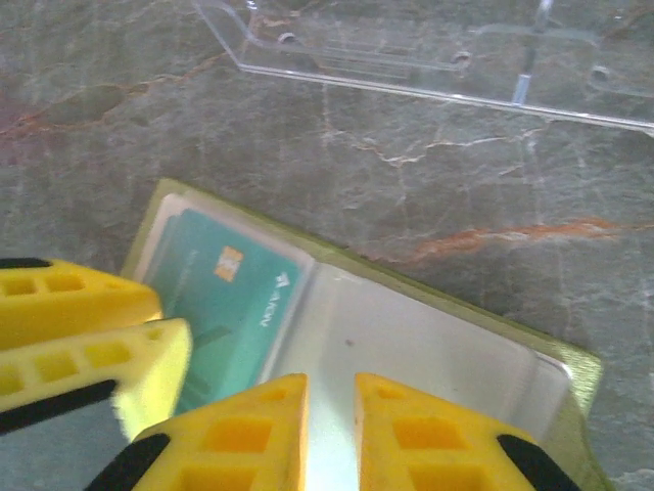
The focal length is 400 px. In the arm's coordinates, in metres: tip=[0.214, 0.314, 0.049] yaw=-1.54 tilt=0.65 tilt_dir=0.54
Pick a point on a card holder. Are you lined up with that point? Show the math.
Card holder: pixel (439, 343)
Where the gripper would land if lowered vertically: (362, 370)
Error right in the image: about 0.022 m
Error up in the image: about 0.008 m
Image right, in the arm's axes = (cos(yaw), sin(yaw)) = (cos(-1.54), sin(-1.54)) = (0.031, -1.000)
Image up, in the arm's axes = (-sin(yaw), cos(yaw)) = (1.000, 0.031)
Move = error right * image right + error up * image up = 0.022 * (0.031, -1.000) + 0.008 * (1.000, 0.031) = (0.009, -0.022) m
Goal = tip + move = (0.214, 0.314) + (0.009, -0.022) = (0.223, 0.292) m
Distance to move = sqrt(0.009^2 + (-0.022)^2) = 0.024 m
Lined up (within 0.02 m)? 0.024 >= 0.02, so no
